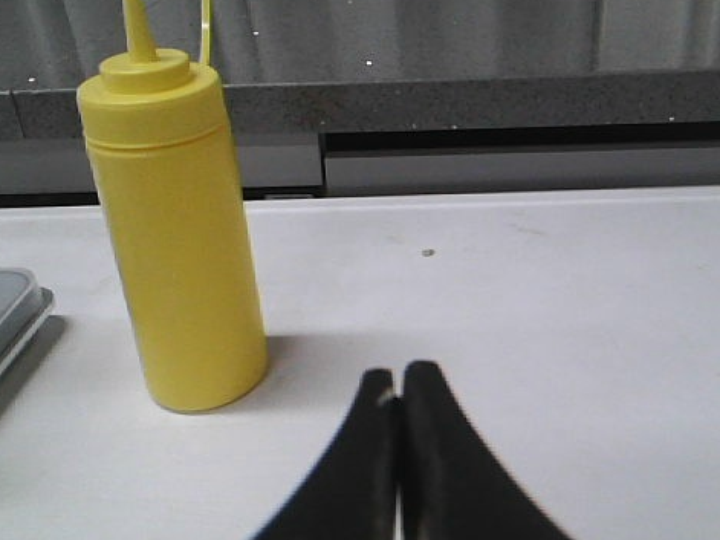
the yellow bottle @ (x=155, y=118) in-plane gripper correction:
Left: 10 cm, up: 0 cm.
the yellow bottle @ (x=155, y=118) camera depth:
30 cm.
